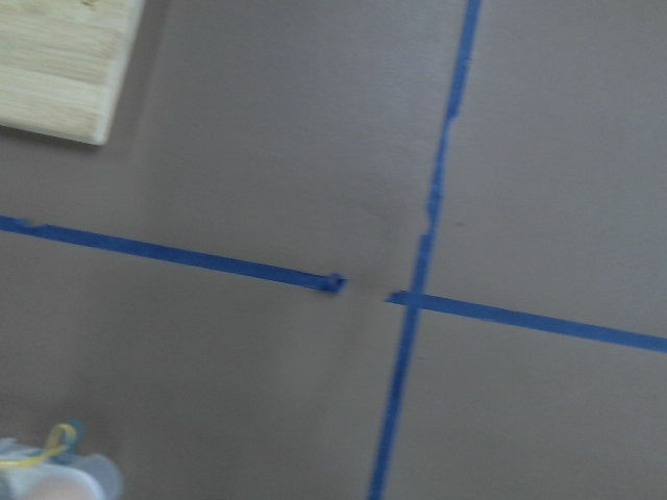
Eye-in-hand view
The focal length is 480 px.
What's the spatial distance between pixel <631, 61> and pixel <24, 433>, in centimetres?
roughly 49.4 cm
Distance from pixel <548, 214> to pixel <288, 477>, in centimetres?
roughly 25.5 cm
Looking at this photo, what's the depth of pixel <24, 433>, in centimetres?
roughly 31.5 cm
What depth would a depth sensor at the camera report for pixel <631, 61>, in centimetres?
roughly 35.0 cm
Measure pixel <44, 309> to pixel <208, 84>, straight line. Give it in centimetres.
roughly 18.8 cm
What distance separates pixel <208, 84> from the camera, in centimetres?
roughly 33.4 cm
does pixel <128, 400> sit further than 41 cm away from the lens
nope
